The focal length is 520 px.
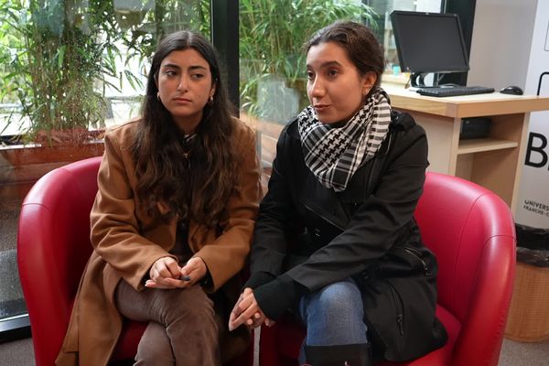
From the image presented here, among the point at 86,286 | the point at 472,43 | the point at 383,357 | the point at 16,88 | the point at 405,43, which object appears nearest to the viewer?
the point at 383,357

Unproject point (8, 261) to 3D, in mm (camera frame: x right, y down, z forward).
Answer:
(-1093, 322, 2123)

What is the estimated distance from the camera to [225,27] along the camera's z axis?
85.7 inches

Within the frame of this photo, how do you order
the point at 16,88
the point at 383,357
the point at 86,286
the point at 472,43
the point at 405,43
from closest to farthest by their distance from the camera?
the point at 383,357 → the point at 86,286 → the point at 16,88 → the point at 405,43 → the point at 472,43

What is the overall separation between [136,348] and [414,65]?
1.76 m

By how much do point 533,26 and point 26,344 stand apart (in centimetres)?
302

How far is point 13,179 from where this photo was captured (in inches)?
79.5

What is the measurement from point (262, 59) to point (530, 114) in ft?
4.46

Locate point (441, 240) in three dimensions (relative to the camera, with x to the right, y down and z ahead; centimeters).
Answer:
(47, 16, 144)

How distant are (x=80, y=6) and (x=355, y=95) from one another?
1.25 m

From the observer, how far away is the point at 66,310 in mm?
1351

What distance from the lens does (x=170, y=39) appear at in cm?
141

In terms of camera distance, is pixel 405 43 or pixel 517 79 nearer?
pixel 405 43

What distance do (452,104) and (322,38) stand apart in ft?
3.15

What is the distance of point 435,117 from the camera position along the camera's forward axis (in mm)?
2205

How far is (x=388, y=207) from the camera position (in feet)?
4.03

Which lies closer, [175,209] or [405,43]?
[175,209]

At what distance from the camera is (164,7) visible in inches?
84.7

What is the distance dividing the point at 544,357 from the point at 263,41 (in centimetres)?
185

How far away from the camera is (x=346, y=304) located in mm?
1124

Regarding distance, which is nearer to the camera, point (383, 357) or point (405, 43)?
point (383, 357)

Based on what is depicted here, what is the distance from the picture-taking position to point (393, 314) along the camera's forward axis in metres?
1.17

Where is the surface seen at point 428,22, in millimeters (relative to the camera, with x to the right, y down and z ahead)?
(743, -774, 2488)
